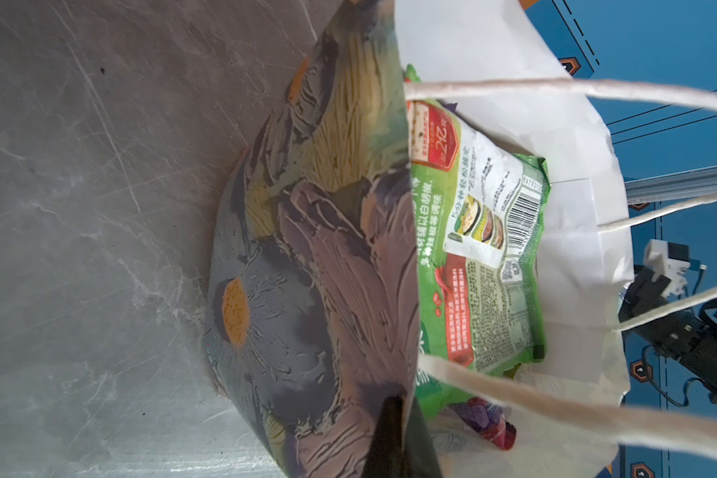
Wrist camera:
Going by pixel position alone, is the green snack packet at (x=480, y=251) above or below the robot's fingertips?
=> Above.
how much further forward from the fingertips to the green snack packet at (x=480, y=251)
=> Roughly 3.4 inches.
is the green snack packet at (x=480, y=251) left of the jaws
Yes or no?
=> No.
